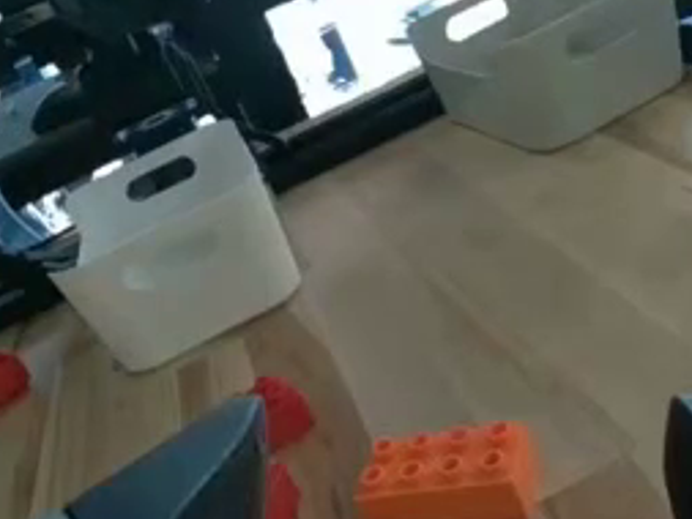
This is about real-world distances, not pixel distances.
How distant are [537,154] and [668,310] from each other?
233 mm

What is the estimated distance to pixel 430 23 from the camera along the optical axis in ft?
2.359

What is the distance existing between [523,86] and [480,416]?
10.79 inches

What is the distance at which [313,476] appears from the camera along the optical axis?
0.387 meters

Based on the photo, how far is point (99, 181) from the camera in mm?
683

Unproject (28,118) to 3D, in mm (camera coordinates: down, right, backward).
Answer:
(-175, -395, -1132)

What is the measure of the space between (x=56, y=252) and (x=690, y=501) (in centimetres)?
69.7

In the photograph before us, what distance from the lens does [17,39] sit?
0.516 m

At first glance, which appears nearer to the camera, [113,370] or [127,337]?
[127,337]

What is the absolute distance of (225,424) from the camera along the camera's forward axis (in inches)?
3.78

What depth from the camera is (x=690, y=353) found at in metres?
0.353

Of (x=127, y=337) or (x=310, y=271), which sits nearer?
(x=127, y=337)

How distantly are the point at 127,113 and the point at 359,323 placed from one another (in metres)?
0.294

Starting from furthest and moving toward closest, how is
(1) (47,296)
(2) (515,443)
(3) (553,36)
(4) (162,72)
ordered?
1. (1) (47,296)
2. (4) (162,72)
3. (3) (553,36)
4. (2) (515,443)

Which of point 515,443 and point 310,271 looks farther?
point 310,271

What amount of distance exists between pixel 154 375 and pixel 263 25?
2.358ft

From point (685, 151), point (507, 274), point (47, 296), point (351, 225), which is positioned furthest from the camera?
point (47, 296)

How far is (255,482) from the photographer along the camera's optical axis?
0.321ft

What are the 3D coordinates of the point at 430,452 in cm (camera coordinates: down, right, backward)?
(7.3, 3.3, -33.5)

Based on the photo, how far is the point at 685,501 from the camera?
9.7cm

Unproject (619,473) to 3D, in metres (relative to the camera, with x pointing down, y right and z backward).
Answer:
(0.077, 0.098, -0.311)

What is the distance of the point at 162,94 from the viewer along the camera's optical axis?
67.9cm

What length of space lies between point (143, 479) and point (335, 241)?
20.87 inches
